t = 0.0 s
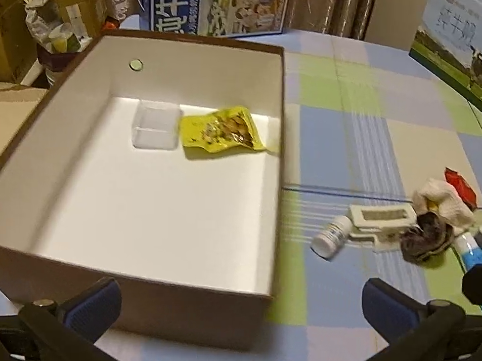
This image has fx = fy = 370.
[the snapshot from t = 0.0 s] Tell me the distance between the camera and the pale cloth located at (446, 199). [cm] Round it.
39 cm
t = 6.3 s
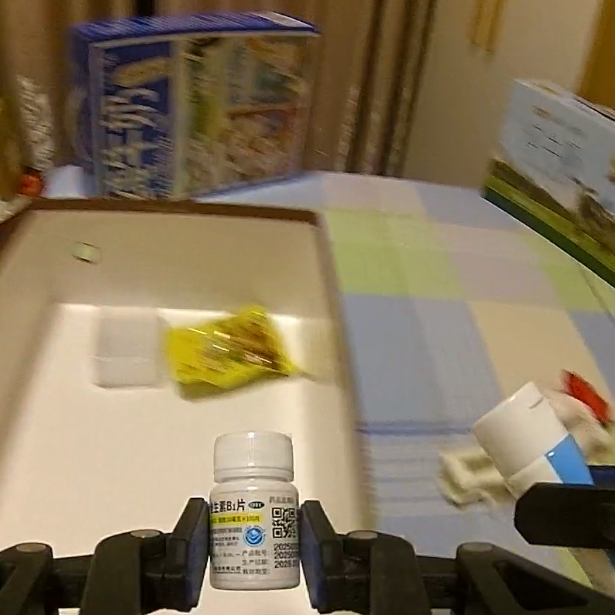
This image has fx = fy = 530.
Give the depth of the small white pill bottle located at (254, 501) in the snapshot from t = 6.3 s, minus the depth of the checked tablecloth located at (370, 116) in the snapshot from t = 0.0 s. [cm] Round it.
-42 cm
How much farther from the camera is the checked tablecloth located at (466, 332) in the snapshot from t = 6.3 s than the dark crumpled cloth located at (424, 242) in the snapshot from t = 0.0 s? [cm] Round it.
14 cm
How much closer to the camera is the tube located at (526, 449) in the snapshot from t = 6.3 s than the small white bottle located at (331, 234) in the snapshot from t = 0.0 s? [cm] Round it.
24 cm
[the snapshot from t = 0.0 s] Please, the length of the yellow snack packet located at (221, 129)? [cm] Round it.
10 cm
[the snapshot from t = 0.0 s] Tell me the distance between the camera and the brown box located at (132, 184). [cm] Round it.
41 cm
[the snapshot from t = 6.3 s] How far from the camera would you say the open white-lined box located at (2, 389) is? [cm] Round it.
37 cm
